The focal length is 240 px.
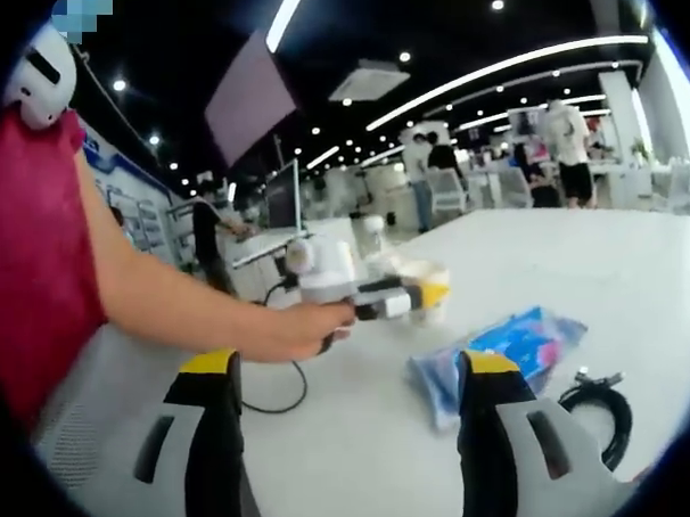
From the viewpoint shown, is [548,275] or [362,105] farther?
[362,105]

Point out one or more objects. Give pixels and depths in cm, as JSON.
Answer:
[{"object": "hanging screen", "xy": [248, 100], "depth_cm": 66.4}]

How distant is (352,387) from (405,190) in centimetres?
494.1

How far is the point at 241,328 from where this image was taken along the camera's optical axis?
0.210 m

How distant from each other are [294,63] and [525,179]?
2.980 metres

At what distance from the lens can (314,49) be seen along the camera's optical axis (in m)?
2.026

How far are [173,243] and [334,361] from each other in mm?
4839

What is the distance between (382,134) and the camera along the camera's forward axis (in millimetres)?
4761

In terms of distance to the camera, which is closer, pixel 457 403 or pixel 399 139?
pixel 457 403

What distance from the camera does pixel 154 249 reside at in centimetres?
281.7

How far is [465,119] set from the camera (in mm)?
4315

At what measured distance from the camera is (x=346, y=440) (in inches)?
7.69

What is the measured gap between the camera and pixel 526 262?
421 millimetres

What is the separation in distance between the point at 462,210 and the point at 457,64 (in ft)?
8.498

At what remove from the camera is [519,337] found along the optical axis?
20.3 centimetres

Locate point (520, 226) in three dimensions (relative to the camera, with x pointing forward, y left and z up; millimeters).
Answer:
(651, -591, 103)

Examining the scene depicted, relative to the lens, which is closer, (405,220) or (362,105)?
(362,105)

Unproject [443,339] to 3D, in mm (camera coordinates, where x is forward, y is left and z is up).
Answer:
(310, -139, -117)
